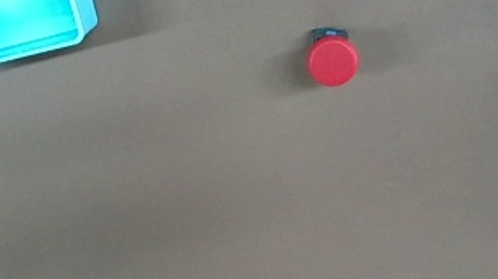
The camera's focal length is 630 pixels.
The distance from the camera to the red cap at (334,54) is 0.478 m.
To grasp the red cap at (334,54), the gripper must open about 0.038 m.
